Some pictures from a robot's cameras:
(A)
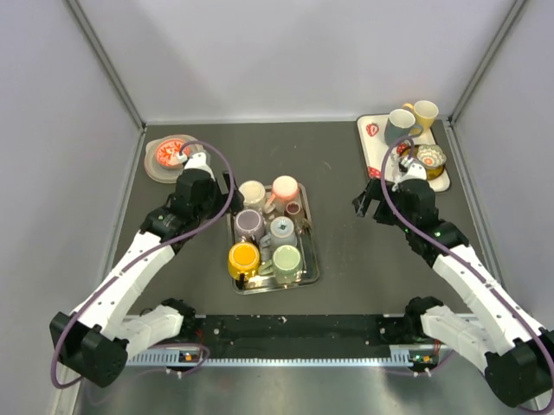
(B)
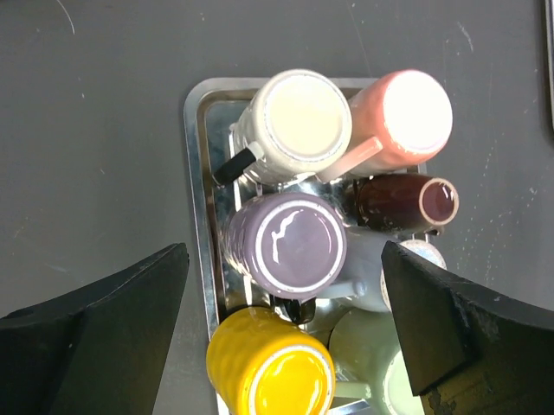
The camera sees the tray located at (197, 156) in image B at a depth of twelve inches.
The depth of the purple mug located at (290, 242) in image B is ten inches.
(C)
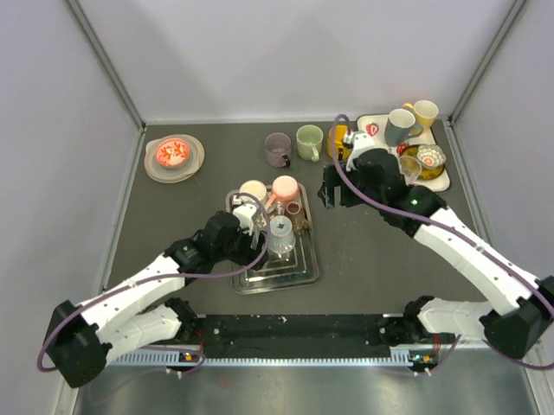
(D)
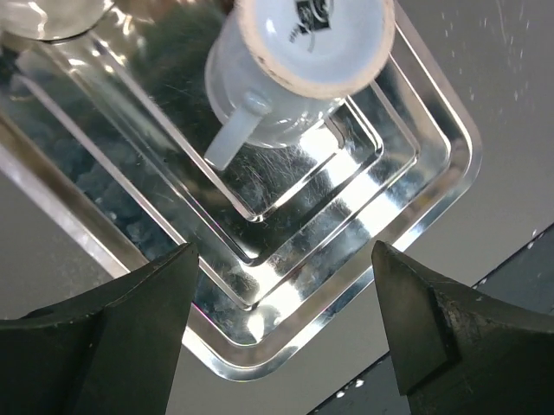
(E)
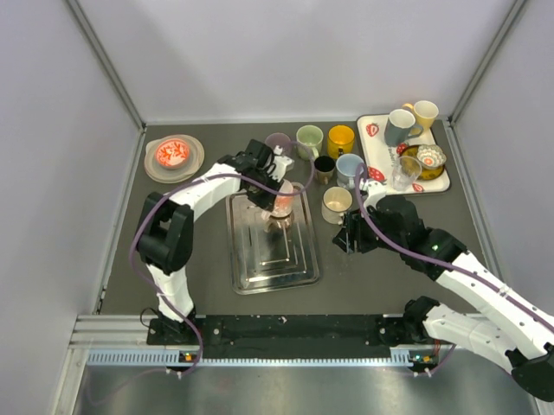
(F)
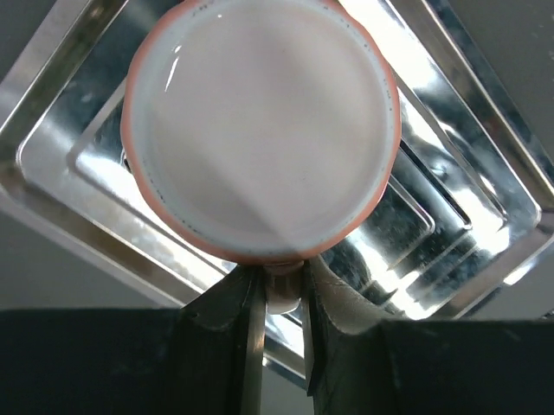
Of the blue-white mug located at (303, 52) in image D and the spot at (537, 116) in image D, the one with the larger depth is the spot at (537, 116) in image D.
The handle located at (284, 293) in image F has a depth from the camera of five inches.
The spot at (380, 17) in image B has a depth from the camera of fifteen inches.
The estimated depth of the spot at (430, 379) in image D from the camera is four inches.
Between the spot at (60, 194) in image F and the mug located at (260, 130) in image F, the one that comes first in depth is the mug located at (260, 130) in image F.
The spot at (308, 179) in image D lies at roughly nine inches from the camera.
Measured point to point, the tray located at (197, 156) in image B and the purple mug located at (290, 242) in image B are five inches apart.
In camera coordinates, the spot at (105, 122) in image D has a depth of eight inches.
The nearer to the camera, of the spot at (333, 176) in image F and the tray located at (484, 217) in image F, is the spot at (333, 176) in image F.
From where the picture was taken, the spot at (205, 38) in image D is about eight inches away.
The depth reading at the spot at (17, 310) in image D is eight inches.
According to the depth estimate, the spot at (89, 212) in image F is eight inches from the camera.
